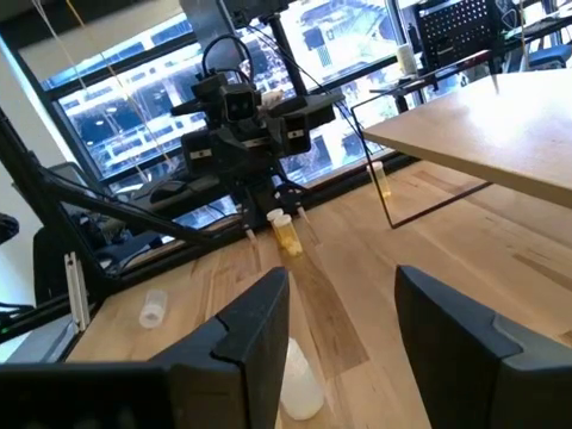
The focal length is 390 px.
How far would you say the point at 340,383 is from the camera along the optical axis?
1.075 feet

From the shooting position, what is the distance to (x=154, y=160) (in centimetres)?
358.6

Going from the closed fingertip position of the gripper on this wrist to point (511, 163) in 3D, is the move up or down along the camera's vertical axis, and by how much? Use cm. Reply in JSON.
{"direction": "up", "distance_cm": 5.0}

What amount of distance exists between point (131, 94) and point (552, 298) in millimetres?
3663

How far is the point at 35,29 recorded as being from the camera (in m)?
3.21

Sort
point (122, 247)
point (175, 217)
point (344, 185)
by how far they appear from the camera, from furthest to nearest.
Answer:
point (175, 217) → point (122, 247) → point (344, 185)

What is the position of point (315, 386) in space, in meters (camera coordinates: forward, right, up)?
(0.321, 0.025, -0.144)

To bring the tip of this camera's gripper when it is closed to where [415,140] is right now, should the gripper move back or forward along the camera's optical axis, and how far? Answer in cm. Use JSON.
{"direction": "forward", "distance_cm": 25.4}

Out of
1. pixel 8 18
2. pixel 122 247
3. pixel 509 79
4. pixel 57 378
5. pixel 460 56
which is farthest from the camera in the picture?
pixel 8 18

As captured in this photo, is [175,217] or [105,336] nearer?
[105,336]

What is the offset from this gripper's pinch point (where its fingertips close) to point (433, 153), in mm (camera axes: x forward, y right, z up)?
(203, 104, 70)

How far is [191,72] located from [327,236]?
10.594 feet

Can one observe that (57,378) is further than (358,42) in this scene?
No

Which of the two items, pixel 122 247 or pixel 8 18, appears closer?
pixel 122 247

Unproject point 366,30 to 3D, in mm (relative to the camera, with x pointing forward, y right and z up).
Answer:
(3253, 693, 1583)

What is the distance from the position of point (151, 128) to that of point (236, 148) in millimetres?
3237

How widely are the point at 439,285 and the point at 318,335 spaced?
0.33m

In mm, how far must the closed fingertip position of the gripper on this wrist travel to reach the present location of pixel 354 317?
310

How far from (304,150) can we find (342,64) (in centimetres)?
304.7

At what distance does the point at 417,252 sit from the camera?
46.5 cm

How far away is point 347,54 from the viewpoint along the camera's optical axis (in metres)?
3.33

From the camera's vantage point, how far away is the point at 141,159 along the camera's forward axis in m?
3.57

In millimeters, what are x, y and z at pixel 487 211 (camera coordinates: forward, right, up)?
(486, 264, 4)

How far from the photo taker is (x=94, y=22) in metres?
3.29

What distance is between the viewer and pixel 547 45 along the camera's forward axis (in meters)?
3.00

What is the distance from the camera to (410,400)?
0.28m

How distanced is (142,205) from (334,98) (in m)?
0.77
